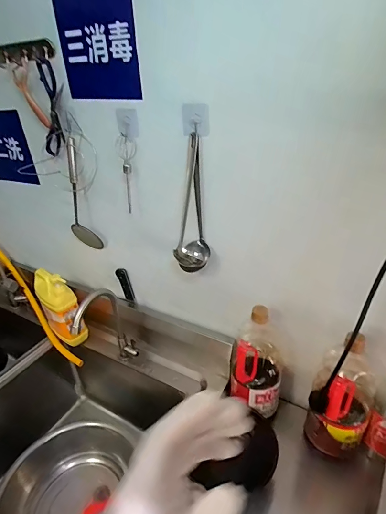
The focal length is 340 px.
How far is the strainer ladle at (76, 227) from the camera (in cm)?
88.5
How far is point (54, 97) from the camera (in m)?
0.791
